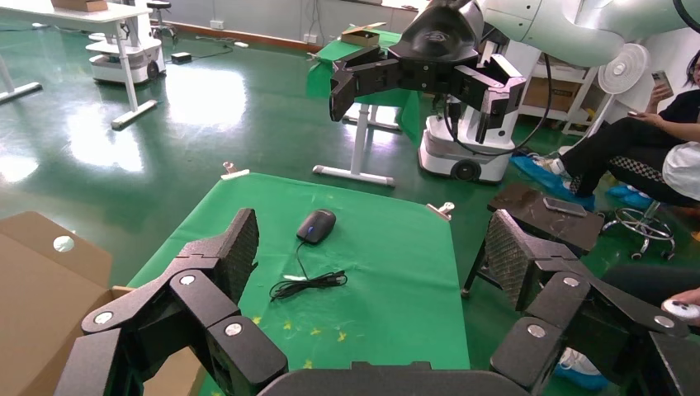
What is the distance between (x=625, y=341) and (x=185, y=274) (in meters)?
0.123

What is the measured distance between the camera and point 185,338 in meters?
0.104

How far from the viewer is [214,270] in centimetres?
11.3

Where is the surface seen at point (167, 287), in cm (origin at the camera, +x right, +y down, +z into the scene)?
(-5.4, 2.5, 10.6)

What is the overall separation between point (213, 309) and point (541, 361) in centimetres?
7.8

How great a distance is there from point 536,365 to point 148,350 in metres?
0.097

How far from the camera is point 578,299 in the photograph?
0.097 m

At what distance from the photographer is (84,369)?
0.075 m

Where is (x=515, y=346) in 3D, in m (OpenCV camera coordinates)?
(0.037, 0.032, 0.080)

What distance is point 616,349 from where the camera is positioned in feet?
0.316

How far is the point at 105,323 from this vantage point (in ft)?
0.291

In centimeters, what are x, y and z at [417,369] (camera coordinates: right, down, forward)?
(1.4, 3.4, 7.4)

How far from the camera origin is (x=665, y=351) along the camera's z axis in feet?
0.267

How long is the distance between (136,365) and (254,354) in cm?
4.0

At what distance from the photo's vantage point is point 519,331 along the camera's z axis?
8.4cm

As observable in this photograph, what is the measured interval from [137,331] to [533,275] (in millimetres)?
121

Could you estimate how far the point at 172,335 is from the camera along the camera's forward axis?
0.101 metres

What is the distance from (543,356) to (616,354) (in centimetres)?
3.7
